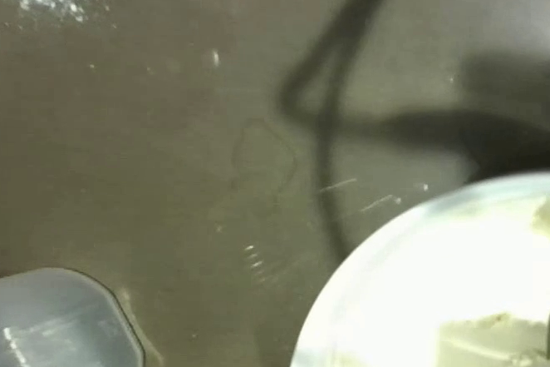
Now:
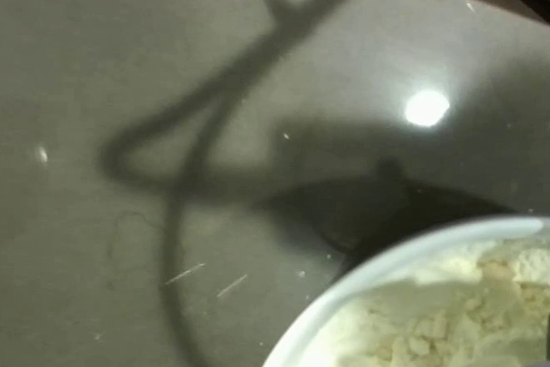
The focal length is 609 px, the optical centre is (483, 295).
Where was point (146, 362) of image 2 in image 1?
[256, 259]
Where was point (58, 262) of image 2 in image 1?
[195, 156]
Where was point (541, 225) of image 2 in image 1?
out of view
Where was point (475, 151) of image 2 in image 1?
out of view
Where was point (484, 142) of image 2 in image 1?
out of view
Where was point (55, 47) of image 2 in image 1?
out of view
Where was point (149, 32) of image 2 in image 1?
out of view
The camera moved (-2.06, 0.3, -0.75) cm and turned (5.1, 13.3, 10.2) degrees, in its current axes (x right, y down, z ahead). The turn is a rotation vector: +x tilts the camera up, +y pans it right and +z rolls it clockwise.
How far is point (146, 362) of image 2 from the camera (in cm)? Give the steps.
Same point in image 1: (256, 259)
Lens distortion: small
With the camera's turn undone = (256, 259) rotated by (-5.1, -13.3, -10.2) degrees = (78, 372)
Shift in x = 78 - 146 = -68 px
Pixels from centre = 78 - 483 = -405 px
Depth = (focal length * move right - pixels from centre * move ahead) / shift = (609 * (-2.06) - (-405) * (-0.75)) / (-68) = (-1254.54 - 303.75) / (-68) = -1558.29 / (-68) = 22.9 cm
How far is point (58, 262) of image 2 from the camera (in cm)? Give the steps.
Same point in image 1: (195, 156)
Lens distortion: small
With the camera's turn undone = (195, 156) rotated by (-5.1, -13.3, -10.2) degrees = (-16, 269)
Shift in x = -16 - 58 = -74 px
Pixels from centre = -16 - 483 = -499 px
Depth = (focal length * move right - pixels from centre * move ahead) / shift = (609 * (-2.06) - (-499) * (-0.75)) / (-74) = (-1254.54 - 374.25) / (-74) = -1628.79 / (-74) = 22.0 cm
